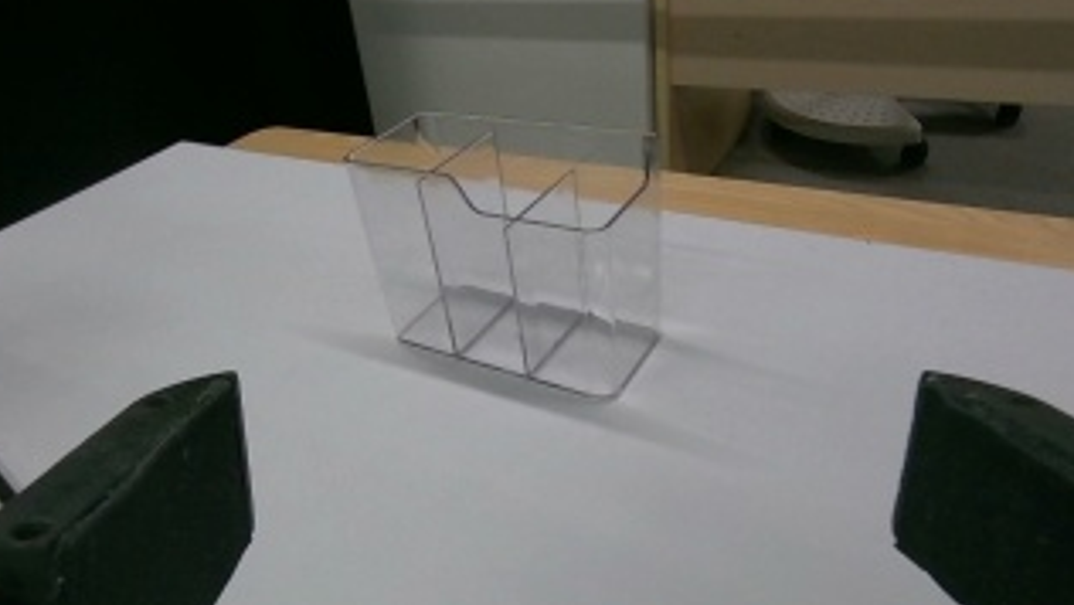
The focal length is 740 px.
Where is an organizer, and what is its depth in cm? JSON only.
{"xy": [518, 256], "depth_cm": 30.2}
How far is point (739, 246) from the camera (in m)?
0.418
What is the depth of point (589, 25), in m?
1.506
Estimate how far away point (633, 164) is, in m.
0.314
